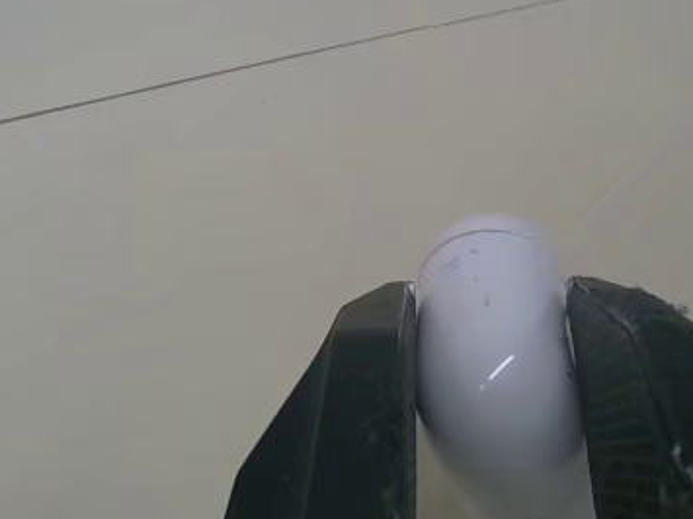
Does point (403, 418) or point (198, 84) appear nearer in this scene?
point (403, 418)

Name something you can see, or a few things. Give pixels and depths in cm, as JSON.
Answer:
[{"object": "white rounded plastic earbud case", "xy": [496, 363], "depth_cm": 8.3}]

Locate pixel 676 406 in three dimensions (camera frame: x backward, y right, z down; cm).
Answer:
(-6.4, 2.9, 1.3)

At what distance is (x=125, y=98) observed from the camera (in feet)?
0.79

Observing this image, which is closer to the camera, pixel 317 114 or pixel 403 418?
pixel 403 418

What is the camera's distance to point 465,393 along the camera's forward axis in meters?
0.08

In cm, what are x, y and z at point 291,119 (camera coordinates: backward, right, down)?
(-22.6, -1.5, -4.1)

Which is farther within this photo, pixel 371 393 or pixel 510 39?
pixel 510 39

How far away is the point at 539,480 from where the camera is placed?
83 mm

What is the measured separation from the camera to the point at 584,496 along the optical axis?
8.5cm

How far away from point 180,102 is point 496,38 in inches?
4.44

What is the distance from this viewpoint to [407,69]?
250 millimetres

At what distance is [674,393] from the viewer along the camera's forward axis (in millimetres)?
65

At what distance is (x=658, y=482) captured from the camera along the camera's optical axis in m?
0.06

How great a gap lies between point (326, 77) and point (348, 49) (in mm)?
21

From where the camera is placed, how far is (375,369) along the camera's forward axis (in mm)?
72

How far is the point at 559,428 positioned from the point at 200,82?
0.631 ft

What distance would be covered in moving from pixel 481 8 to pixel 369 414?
0.828 ft
